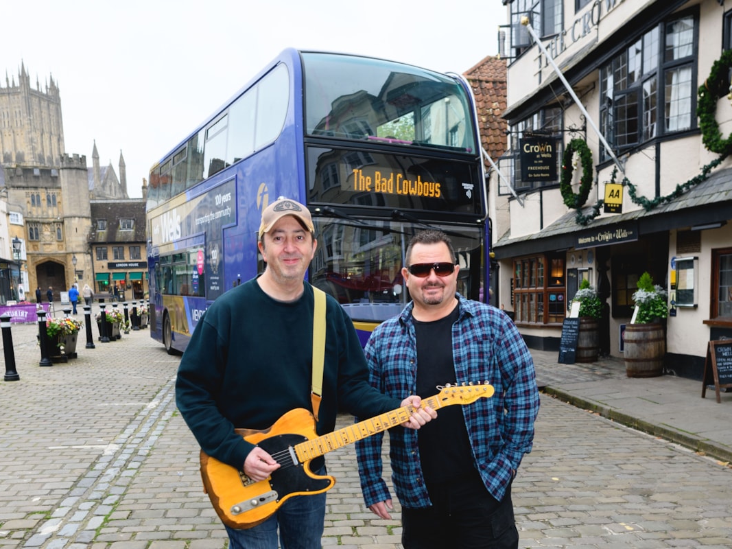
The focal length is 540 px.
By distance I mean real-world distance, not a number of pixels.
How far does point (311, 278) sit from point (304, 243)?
4258mm

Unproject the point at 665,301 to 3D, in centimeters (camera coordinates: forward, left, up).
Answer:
(966, -529, -48)

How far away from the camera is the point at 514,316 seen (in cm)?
1618

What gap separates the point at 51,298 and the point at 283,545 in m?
46.0

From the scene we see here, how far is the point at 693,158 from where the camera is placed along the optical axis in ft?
29.3

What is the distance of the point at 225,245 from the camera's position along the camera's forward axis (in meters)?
8.39

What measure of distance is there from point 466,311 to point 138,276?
61.2 meters

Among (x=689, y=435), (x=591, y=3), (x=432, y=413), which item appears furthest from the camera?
(x=591, y=3)

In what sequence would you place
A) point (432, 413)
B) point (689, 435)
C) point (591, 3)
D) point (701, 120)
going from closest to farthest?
point (432, 413)
point (689, 435)
point (701, 120)
point (591, 3)

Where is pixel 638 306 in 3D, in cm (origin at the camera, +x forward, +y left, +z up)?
(964, -480, -56)

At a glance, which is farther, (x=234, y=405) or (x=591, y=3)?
(x=591, y=3)

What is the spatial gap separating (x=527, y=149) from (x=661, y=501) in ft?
32.3

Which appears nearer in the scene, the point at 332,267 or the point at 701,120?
the point at 332,267

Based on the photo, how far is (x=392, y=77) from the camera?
7.06 metres

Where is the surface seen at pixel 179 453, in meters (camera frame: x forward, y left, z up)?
(5.58, 1.92, -1.83)

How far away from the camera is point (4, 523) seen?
3.82 m

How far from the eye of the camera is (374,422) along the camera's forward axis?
7.09 feet

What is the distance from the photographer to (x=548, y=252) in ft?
45.6

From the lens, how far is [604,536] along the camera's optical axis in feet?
11.9

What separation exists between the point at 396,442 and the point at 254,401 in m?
0.62

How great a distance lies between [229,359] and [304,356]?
286 millimetres

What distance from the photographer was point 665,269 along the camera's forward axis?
10.7 meters

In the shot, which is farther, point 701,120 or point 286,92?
point 701,120
